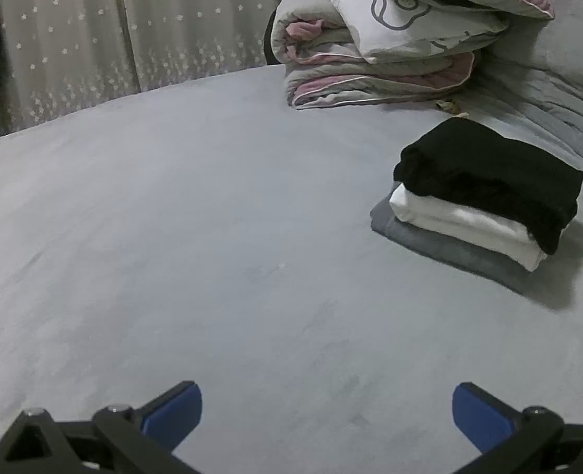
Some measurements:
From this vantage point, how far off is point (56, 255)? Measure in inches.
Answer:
Roughly 18.4 inches.
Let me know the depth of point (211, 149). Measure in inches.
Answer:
Roughly 27.6 inches.
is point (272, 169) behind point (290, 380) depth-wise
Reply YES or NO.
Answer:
YES.
